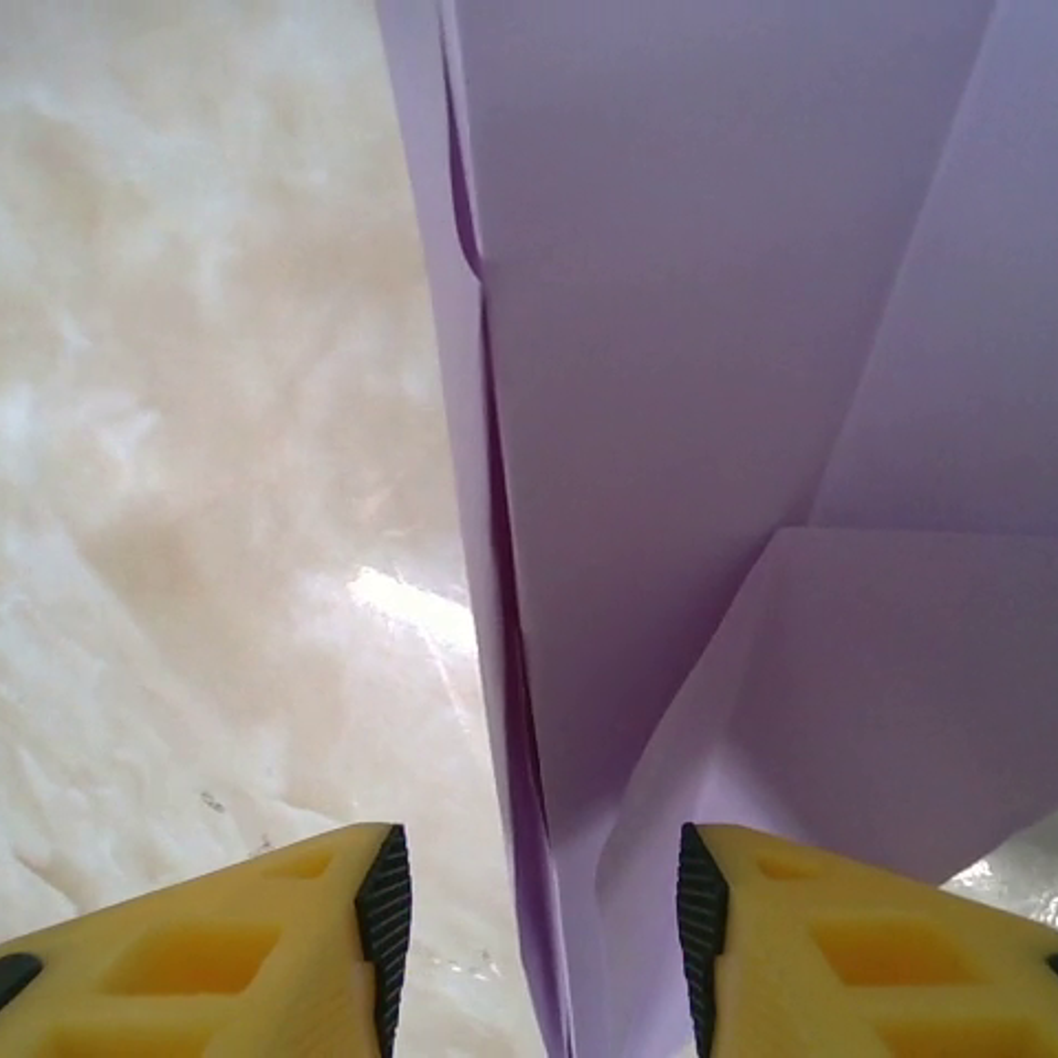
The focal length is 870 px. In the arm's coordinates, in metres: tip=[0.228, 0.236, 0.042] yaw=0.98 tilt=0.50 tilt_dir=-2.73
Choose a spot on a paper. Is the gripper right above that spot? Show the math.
Paper: pixel (860, 287)
Where the gripper would land: (645, 742)
Gap right in the picture: about 0.026 m
Gap up in the picture: about 0.062 m
Picture right, in the arm's axes = (cos(yaw), sin(yaw)) = (cos(0.98), sin(0.98)) = (0.557, 0.830)
Picture up, in the arm's axes = (-sin(yaw), cos(yaw)) = (-0.830, 0.557)
Move = gap right * picture right + gap up * picture up = 0.026 * (0.557, 0.830) + 0.062 * (-0.830, 0.557) = (-0.037, 0.056) m
Target = tip + move = (0.228, 0.236) + (-0.037, 0.056) = (0.191, 0.292) m
Length of the move = sqrt((-0.037)^2 + 0.056^2) = 0.067 m
Lined up (within 0.02 m)? 0.067 >= 0.02, so no
